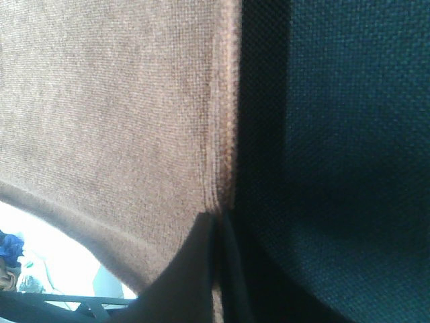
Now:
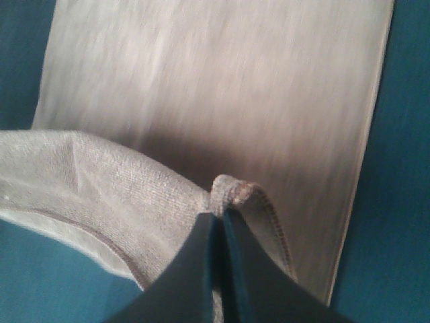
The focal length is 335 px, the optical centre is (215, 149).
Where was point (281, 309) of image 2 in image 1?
on the gripper
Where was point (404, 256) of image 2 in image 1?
out of view
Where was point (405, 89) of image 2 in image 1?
out of view
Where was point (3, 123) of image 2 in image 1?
out of view
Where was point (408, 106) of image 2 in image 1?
out of view
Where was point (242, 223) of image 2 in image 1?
on the gripper
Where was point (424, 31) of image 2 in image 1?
out of view
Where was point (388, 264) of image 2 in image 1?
out of view
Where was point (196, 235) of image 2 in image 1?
on the gripper
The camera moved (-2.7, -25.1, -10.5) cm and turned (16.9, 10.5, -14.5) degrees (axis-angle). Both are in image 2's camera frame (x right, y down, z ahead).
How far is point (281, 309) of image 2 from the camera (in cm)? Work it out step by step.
In image 1: it moves with the camera, so can't triangulate
Depth by eye: about 6.3 cm
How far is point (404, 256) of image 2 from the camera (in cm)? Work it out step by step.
In image 1: out of view, so can't triangulate
Depth by eye: about 20.2 cm
